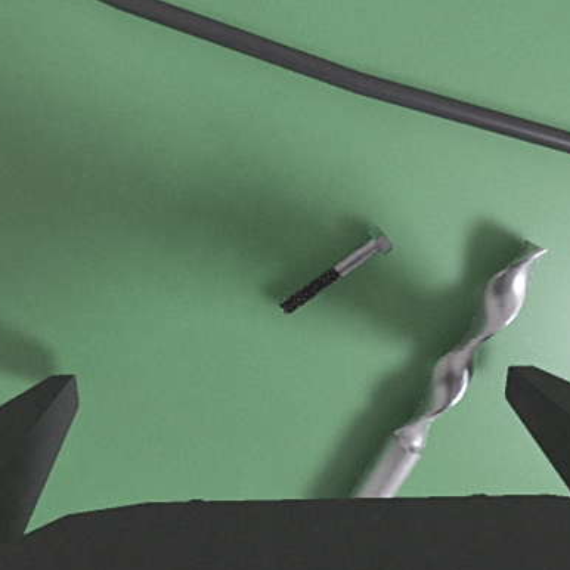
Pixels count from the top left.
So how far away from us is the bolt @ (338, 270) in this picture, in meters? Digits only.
0.127
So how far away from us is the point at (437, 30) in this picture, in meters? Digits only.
0.115
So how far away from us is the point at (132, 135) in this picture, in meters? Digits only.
0.118
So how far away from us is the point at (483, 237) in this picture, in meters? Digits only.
0.133
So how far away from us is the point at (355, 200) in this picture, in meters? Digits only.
0.127
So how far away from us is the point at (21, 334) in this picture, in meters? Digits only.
0.132
